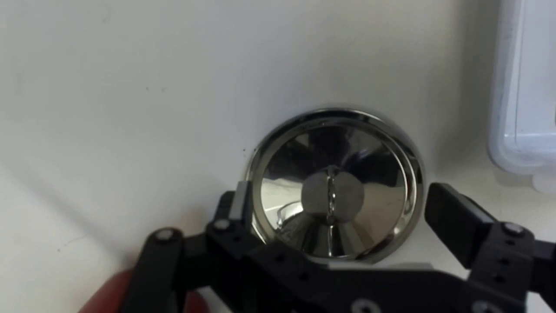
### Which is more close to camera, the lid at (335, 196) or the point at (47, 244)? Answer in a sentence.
In this photo, of the lid at (335, 196) and the point at (47, 244), the one closer to the camera is the lid at (335, 196).

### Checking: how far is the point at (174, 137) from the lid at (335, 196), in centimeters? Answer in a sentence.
The segment joining the point at (174, 137) and the lid at (335, 196) has a length of 9.8 centimeters.

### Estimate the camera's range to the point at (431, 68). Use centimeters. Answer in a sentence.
The point at (431, 68) is at a depth of 16.0 centimeters.

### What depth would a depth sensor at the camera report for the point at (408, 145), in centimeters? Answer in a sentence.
The camera is separated from the point at (408, 145) by 17.1 centimeters.

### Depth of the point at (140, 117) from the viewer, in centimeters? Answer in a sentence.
The point at (140, 117) is at a depth of 18.0 centimeters.

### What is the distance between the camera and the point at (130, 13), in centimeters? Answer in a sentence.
Relative to the camera, the point at (130, 13) sits at a depth of 16.7 centimeters.

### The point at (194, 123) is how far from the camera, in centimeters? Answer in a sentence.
From where the picture was taken, the point at (194, 123) is about 17.8 centimeters away.

